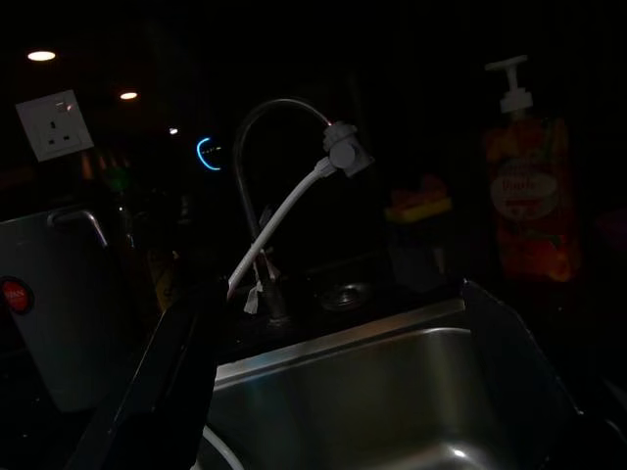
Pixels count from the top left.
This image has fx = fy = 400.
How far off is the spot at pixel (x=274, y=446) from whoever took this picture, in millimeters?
Approx. 482mm
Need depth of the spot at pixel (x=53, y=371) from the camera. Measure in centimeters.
Approx. 44cm
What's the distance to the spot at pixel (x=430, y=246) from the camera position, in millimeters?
Approx. 516mm
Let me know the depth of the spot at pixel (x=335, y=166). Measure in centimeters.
Approx. 41cm
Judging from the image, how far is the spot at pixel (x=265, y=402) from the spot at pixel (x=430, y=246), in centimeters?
Approx. 29cm
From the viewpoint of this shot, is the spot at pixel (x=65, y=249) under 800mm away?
Yes
